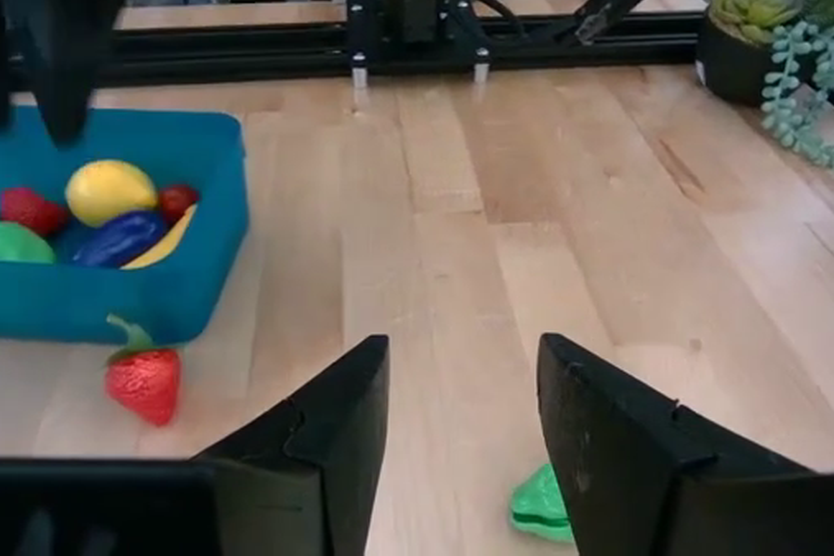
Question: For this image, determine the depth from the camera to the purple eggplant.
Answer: In this image, the depth of the purple eggplant is roughly 284 mm.

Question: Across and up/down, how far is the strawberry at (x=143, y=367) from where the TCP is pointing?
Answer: The gripper is lined up with the strawberry at (x=143, y=367) once it moves 130 mm left and 66 mm down.

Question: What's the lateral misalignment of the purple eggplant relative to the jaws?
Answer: The off-center distance of the purple eggplant from the gripper centerline is 165 mm left.

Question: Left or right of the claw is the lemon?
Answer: The side of the gripper that the lemon is on is the left.

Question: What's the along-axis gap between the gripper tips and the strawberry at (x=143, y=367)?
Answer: Moving straight along its axis, the tool tip reaches the level of the strawberry at (x=143, y=367) after 106 mm.

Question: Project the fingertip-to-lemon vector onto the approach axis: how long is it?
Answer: In the pointing direction, the distance still to close between the jaws and the lemon is 199 mm.

